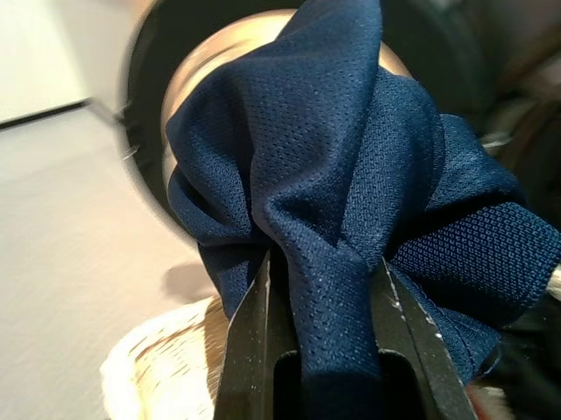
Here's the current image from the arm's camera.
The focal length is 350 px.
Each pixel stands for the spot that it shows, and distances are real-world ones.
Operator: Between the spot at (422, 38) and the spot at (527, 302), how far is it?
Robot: 11.7 inches.
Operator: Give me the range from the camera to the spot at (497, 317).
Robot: 3.9 inches.
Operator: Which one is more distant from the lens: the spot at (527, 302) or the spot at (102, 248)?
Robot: The spot at (102, 248).
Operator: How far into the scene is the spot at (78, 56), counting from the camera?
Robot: 49.6 inches.
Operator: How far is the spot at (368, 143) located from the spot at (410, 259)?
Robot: 1.6 inches.
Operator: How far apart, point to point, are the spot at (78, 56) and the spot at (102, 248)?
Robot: 33.0 inches.
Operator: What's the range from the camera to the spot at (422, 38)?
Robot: 12.4 inches.
